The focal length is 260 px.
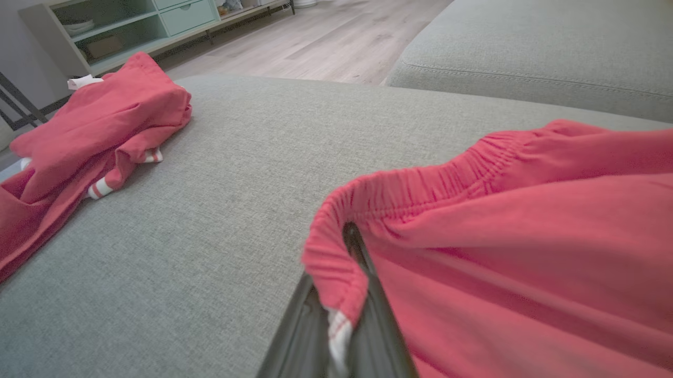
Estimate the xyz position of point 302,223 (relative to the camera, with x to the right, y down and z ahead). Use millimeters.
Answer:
(-21, 8, 155)

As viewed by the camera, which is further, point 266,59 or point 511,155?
point 266,59

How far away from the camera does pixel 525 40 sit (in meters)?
0.401

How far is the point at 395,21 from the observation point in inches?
74.83

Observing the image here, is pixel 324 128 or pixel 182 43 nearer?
pixel 324 128

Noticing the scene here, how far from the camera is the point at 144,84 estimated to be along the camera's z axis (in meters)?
0.250

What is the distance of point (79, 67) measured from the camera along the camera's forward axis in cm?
141.1

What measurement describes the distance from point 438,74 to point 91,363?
523mm

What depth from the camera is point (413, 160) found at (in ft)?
0.594

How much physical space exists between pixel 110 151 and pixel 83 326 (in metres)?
0.144

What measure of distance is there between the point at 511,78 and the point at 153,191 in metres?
0.484

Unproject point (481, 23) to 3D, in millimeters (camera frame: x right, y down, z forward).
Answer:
(270, -349, 470)

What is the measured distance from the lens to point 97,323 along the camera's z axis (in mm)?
135

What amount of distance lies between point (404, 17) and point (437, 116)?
227.2cm

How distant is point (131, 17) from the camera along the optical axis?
1.537m

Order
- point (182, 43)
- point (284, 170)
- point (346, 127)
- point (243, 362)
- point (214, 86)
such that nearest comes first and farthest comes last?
point (243, 362) → point (284, 170) → point (346, 127) → point (214, 86) → point (182, 43)

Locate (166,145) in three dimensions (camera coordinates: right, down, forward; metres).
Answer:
(-0.164, -0.063, 0.246)

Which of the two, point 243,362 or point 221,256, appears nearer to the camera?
point 243,362

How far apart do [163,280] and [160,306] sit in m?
0.016

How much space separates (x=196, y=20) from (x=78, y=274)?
224.0cm

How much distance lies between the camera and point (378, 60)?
1389 millimetres

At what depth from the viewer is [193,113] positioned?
0.294 meters

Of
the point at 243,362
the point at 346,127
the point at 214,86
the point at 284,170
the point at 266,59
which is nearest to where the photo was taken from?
the point at 243,362
